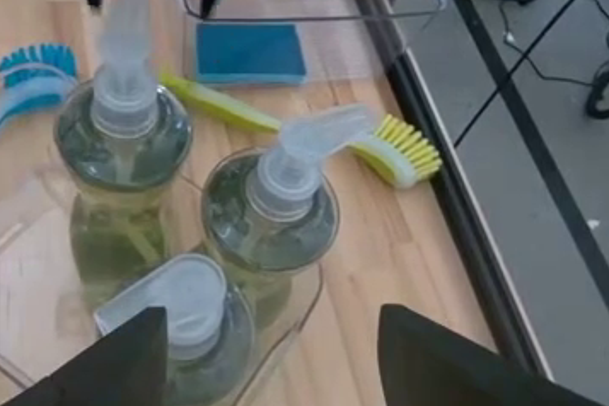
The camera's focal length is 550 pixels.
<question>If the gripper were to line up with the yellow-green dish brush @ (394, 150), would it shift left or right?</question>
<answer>right</answer>
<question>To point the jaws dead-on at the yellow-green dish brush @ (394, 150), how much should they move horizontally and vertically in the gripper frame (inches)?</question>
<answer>5.5 in right, 1.9 in down</answer>
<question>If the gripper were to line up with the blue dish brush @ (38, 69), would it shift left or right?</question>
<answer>left</answer>
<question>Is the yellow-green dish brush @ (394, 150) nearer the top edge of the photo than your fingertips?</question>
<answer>yes</answer>
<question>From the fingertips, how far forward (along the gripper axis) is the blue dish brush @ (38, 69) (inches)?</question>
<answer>15.1 in</answer>
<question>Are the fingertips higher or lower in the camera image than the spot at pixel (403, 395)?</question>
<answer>higher</answer>
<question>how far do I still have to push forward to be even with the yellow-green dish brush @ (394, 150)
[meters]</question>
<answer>0.389 m</answer>
